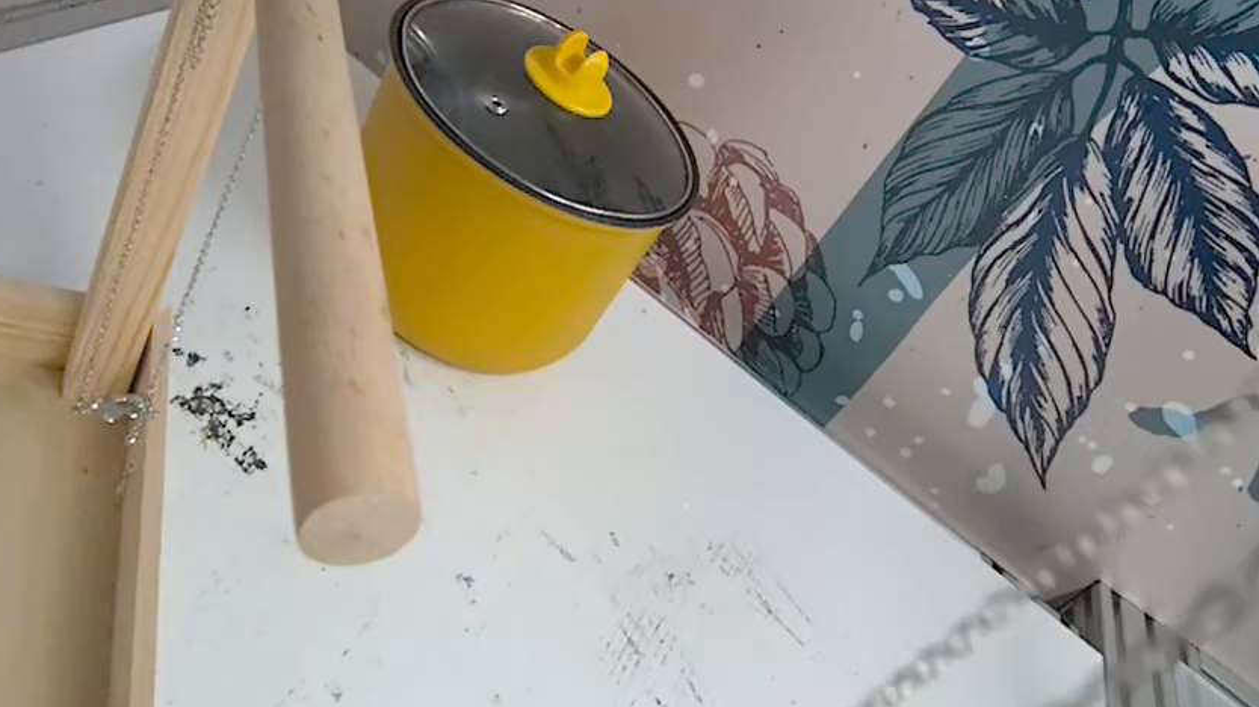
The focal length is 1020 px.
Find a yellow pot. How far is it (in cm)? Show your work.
Position in the image: (528, 159)
Opposite edges: (380, 94), (620, 288)
Apparent size = √((620 - 380)² + (288 - 94)²) = 309 px
Real size ≈ 14.4 cm
Distance = focal length × real size / apparent size = 1020 × 14.4 / 309 = 47.5 cm
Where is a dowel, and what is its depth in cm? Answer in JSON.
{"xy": [357, 499], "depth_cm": 14.4}
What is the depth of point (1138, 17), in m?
0.570
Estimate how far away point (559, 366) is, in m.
0.582
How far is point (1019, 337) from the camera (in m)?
0.678
